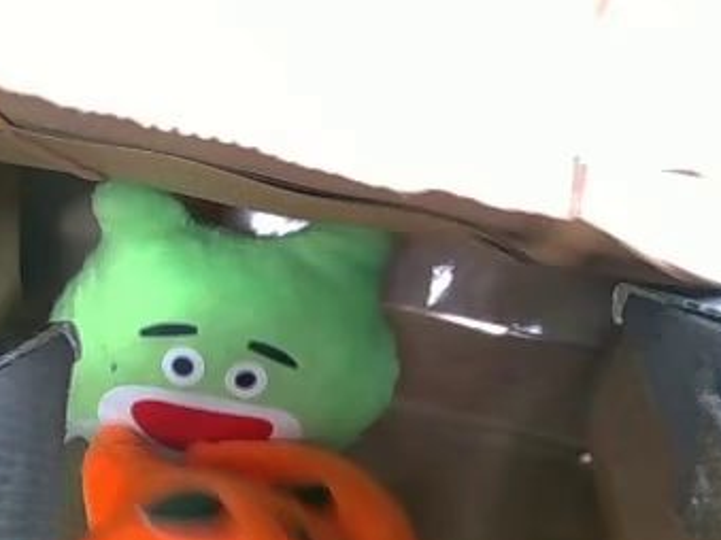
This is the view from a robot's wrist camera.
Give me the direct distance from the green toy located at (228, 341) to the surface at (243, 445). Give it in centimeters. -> 2.7
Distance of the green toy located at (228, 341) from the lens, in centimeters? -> 19.9
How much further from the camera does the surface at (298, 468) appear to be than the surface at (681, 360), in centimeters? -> 10.8
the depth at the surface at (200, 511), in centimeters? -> 15.3
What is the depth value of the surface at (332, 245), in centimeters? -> 21.4
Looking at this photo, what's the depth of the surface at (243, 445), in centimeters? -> 20.6
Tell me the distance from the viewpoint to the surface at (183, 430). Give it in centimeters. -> 20.3
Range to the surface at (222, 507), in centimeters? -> 15.5
